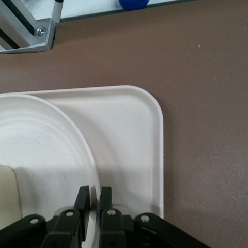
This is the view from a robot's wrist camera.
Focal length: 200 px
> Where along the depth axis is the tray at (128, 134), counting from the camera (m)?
approx. 0.179 metres
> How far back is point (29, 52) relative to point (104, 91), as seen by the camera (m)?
approx. 0.045 metres
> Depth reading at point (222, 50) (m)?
approx. 0.189 metres
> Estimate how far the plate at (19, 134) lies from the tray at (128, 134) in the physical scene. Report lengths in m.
approx. 0.110 metres
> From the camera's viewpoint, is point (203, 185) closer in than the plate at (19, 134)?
yes
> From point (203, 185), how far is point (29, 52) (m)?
approx. 0.233 metres
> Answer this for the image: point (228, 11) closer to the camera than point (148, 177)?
no
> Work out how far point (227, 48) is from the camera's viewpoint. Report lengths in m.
approx. 0.189 metres
